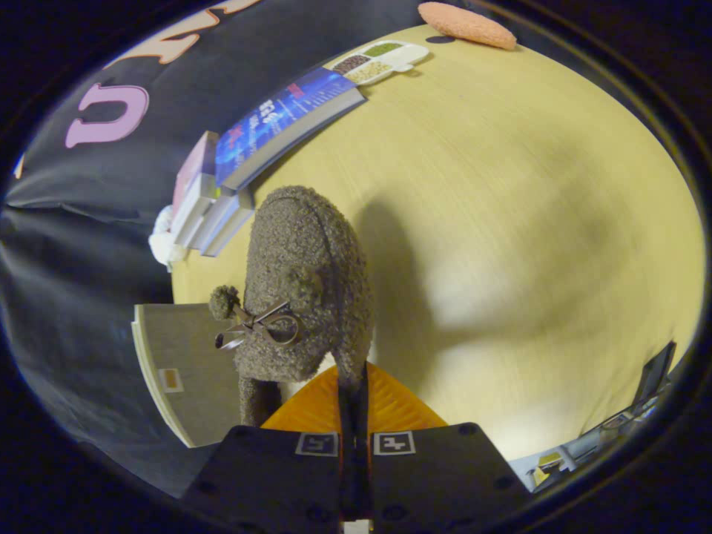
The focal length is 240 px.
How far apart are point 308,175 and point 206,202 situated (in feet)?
0.59

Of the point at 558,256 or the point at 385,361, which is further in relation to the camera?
the point at 385,361

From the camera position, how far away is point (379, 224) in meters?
0.24

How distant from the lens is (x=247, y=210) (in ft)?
1.19

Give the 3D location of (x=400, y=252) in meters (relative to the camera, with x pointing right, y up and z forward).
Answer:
(0.042, 0.016, 0.223)

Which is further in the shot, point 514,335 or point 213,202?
point 213,202

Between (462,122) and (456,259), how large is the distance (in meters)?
0.17

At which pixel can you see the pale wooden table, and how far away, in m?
(506, 222), 0.173 m

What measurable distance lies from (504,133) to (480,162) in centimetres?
5.3

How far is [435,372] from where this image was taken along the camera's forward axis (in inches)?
7.50

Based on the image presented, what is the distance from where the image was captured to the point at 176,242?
369mm

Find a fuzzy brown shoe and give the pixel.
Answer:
(306, 282)

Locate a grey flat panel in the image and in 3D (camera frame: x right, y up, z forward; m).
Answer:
(188, 371), at (-0.247, -0.171, 0.260)

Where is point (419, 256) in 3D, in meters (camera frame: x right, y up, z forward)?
(0.057, 0.011, 0.213)

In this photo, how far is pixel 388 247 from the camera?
231mm

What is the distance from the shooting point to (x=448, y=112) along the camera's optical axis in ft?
0.67

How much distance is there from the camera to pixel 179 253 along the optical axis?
523mm

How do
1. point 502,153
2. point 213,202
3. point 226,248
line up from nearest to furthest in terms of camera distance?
point 502,153 → point 213,202 → point 226,248

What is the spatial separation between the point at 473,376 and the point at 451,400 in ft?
0.12

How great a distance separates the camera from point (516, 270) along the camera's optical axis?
166 mm
